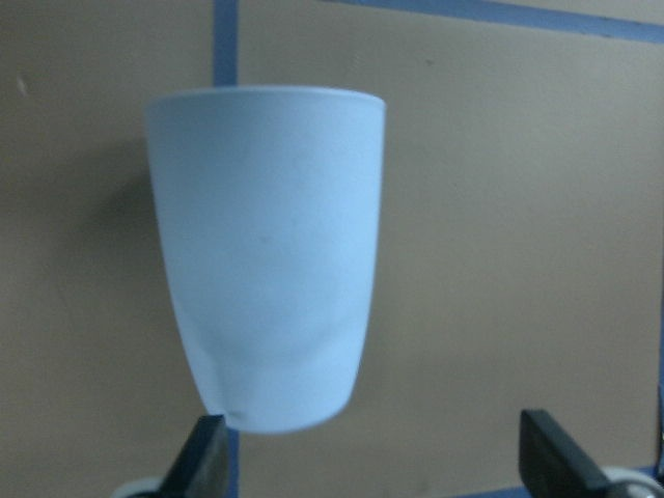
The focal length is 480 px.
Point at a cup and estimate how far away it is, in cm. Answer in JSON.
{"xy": [266, 171], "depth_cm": 13.8}
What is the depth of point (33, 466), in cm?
18.5
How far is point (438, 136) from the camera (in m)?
0.224
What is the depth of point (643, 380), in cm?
26.4
